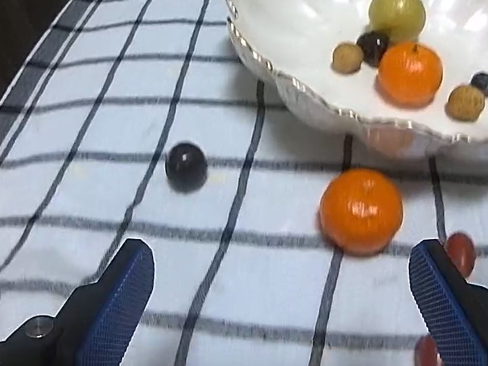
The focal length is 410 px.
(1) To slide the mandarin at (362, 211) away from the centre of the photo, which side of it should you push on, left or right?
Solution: left
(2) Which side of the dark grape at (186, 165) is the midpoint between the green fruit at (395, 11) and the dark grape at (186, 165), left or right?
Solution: right
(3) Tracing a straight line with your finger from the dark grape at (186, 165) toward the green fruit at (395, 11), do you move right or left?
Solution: right
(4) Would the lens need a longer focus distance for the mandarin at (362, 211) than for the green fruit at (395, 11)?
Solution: no
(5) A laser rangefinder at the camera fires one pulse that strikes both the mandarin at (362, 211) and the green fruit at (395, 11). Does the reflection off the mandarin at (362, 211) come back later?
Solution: no
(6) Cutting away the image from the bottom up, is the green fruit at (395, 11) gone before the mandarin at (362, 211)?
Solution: no
